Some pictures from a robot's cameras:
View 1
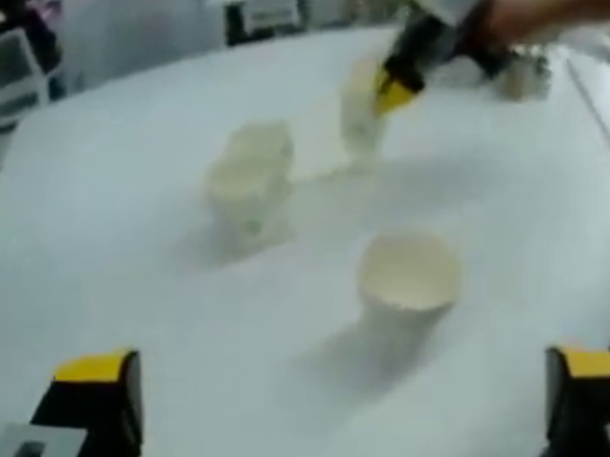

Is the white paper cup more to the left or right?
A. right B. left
A
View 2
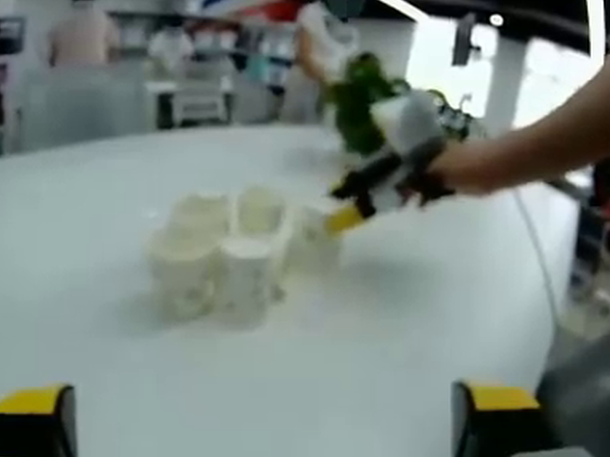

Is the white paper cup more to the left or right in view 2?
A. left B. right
A
